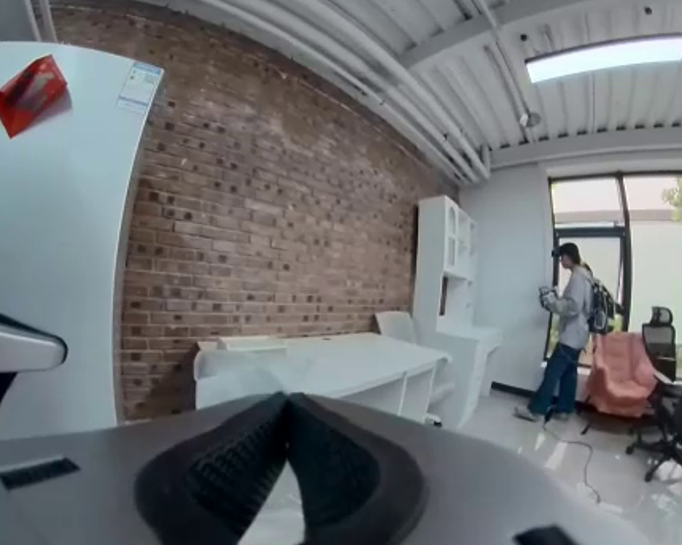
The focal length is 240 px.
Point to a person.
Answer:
(565,329)

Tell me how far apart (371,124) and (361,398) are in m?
2.01

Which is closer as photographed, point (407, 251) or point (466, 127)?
point (407, 251)

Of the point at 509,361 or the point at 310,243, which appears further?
the point at 509,361

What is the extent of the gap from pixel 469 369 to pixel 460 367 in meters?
0.08

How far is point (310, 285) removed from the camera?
1.41m

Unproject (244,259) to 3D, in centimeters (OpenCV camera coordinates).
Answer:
(-47.5, -6.5, 111.0)

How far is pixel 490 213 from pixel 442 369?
2094 millimetres

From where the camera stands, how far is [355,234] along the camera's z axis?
1.67m

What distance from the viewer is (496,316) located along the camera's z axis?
268.7cm

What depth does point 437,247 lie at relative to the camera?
2.04 metres

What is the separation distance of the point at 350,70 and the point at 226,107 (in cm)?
95.7

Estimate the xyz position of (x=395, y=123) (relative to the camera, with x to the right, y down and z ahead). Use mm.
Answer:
(535, -1359, 2031)

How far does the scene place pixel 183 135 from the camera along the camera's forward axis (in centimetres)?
86.7

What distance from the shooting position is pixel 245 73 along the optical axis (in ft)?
3.48

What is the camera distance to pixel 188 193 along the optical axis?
905 mm

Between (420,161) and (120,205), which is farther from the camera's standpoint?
(420,161)

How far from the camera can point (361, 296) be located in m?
1.74
